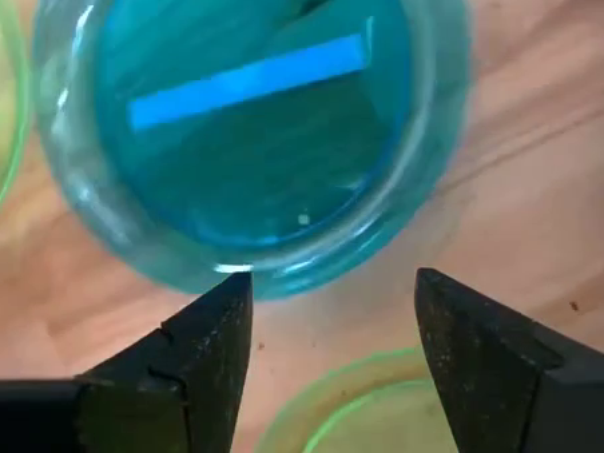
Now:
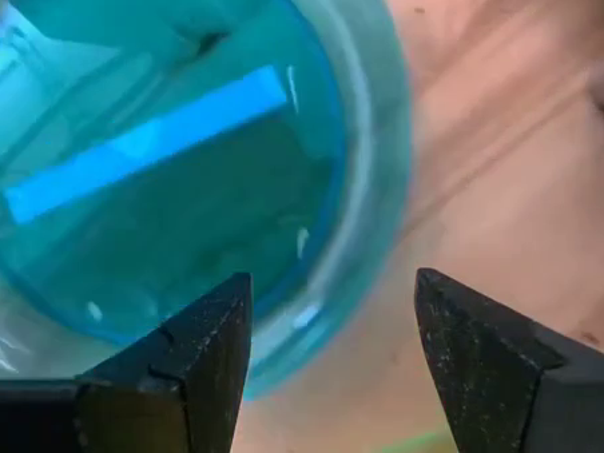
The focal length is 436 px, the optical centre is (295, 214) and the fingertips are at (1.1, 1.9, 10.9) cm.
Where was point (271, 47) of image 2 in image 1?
[361, 18]
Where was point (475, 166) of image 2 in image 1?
[510, 149]
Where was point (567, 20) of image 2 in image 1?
out of view
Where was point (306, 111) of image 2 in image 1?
[379, 79]
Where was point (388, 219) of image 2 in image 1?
[427, 181]
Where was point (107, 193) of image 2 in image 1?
[208, 117]
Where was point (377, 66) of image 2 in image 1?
[445, 50]
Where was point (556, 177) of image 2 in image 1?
[580, 171]
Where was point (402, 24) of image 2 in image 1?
[478, 16]
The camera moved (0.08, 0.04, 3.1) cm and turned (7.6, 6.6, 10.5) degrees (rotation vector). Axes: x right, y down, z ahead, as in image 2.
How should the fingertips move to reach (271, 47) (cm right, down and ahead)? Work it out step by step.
In image 1: (361, 18)
Lens distortion: small
With the camera's turn undone = (361, 18) rotated by (-7.6, -6.6, -10.5) degrees = (279, 81)
Parallax in y = 81 − 47 = 34 px
Pixels from centre = 81 − 214 = -133 px
Depth = (focal length × move down − pixels from centre × move ahead) / parallax = (436 × 0.04 − (-133) × 3.1) / 34 = (17.44 − (-412.3)) / 34 = 429.74 / 34 = 12.6 cm
Right of the camera = (x − centre x) × depth / focal length = (271 − 295) × 12.6 / 436 = -0.7 cm
Down from the camera = (y − centre y) × depth / focal length = (47 − 214) × 12.6 / 436 = -4.8 cm
From the fingertips = (right, down, depth) − fingertips = (-0.7, -4.8, 12.6) − (1.1, 1.9, 10.9) = (-1.8, -6.7, 1.7) cm
Would closing now pinch that exact spot? no
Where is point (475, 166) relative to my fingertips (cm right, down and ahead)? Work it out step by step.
In image 1: (510, 149)
Lens distortion: small
With the camera's turn undone = (510, 149) rotated by (-7.6, -6.6, -10.5) degrees = (439, 177)
Parallax in x = 439 − 475 = -36 px
Pixels from centre = 439 − 295 = 144 px
Depth = (focal length × move right − pixels from centre × move ahead) / parallax = (436 × 0.08 − 144 × 3.1) / (-36) = (34.88 − 446.4) / (-36) = -411.52 / (-36) = 11.4 cm
Right of the camera = (x − centre x) × depth / focal length = (475 − 295) × 11.4 / 436 = 4.7 cm
Down from the camera = (y − centre y) × depth / focal length = (166 − 214) × 11.4 / 436 = -1.3 cm
From the fingertips = (right, down, depth) − fingertips = (4.7, -1.3, 11.4) − (1.1, 1.9, 10.9) = (3.6, -3.2, 0.5) cm
Would closing now pinch that exact spot? no
